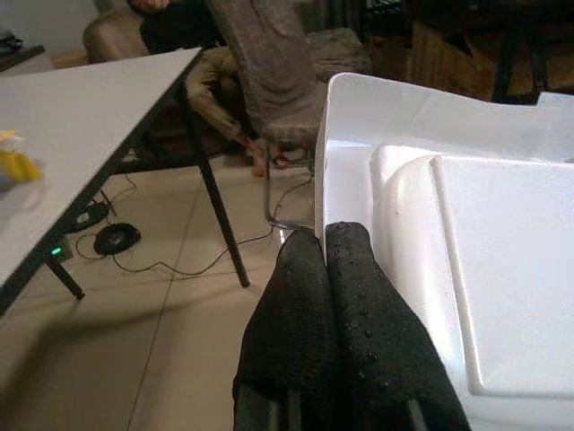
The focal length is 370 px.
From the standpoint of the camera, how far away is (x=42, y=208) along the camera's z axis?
35.2cm

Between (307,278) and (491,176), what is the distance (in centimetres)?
8.3

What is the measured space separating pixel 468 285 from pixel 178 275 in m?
1.221

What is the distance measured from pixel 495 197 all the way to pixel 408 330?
0.074 meters

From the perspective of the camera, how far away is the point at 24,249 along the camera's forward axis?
0.307 meters

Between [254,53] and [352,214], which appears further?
[254,53]

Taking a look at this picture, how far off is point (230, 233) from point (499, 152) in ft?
2.944

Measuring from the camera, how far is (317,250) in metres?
0.085

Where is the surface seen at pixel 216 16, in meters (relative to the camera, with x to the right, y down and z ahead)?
(-0.196, -0.530, 0.965)

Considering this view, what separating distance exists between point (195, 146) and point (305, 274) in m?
0.820

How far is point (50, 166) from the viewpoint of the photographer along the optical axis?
0.419 metres

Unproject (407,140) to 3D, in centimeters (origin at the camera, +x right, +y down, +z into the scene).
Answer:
(4.9, -3.2, 15.3)

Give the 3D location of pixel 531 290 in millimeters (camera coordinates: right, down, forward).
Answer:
(65, 20, 99)

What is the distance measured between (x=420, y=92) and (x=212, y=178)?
0.792 metres

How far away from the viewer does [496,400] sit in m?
0.085

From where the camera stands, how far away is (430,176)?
4.73 inches

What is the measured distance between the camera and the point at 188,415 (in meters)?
0.879

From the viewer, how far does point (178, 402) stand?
0.905m

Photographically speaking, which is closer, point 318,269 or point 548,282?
point 318,269

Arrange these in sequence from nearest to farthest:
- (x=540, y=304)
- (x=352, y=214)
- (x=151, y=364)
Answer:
(x=540, y=304) → (x=352, y=214) → (x=151, y=364)

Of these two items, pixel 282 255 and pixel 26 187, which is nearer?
pixel 282 255

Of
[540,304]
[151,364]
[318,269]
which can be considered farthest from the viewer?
[151,364]

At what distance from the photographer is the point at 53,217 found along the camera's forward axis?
338 mm
